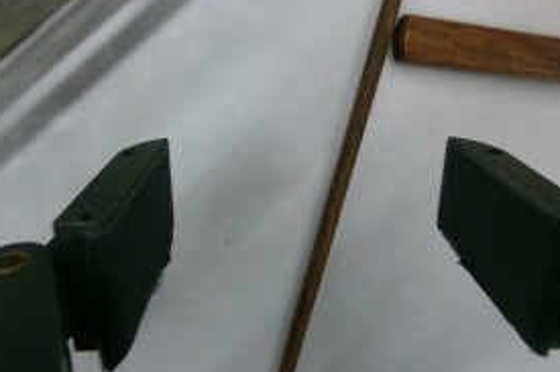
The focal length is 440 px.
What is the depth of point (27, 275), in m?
0.060
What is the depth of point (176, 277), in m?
0.142
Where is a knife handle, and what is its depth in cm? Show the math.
Position in the image: (432, 41)
Opposite edges: (535, 77), (541, 36)
Span in pixels = sqrt((541 - 535)^2 + (77 - 36)^2) = 41 px
Physical span: about 1.3 cm
Depth = focal length * physical span / span in pixels = 440 * 1.3 / 41 = 14.0 cm
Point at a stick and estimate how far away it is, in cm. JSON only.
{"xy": [381, 37], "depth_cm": 14.7}
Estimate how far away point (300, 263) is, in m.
0.145
